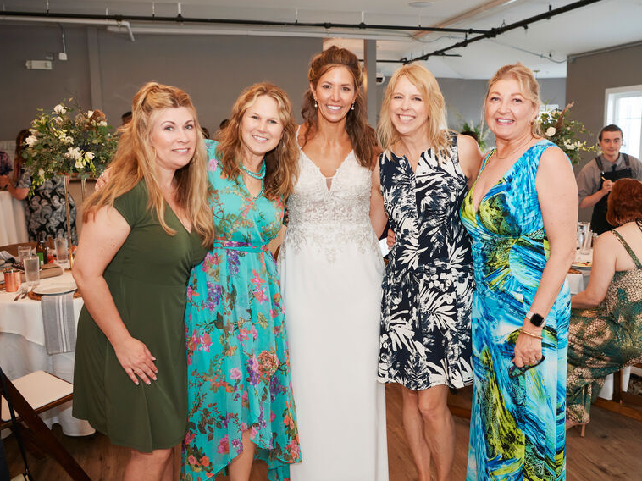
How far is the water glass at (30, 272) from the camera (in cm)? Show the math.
Edges: (30, 256), (34, 287)
Actual span ≈ 16.4 cm
Span in pixels = √((34 - 30)² + (287 - 256)²) = 31 px
Focal length ≈ 560 px
Distance = focal length × actual span / span in pixels = 560 × 16.4 / 31 = 296.3 cm
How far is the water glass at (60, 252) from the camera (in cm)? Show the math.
Edges: (59, 237), (63, 267)
Actual span ≈ 18.2 cm
Span in pixels = √((63 - 59)² + (267 - 237)²) = 30 px
Distance = focal length × actual span / span in pixels = 560 × 18.2 / 30 = 339.7 cm
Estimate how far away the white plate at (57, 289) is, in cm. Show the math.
Edges: (32, 292), (76, 287)
Actual span ≈ 22.3 cm
Span in pixels = √((76 - 32)² + (292 - 287)²) = 44 px
Distance = focal length × actual span / span in pixels = 560 × 22.3 / 44 = 283.8 cm
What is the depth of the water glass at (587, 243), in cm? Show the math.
Edges: (588, 228), (585, 254)
Actual span ≈ 17.6 cm
Span in pixels = √((588 - 585)² + (254 - 228)²) = 26 px
Distance = focal length × actual span / span in pixels = 560 × 17.6 / 26 = 379.1 cm
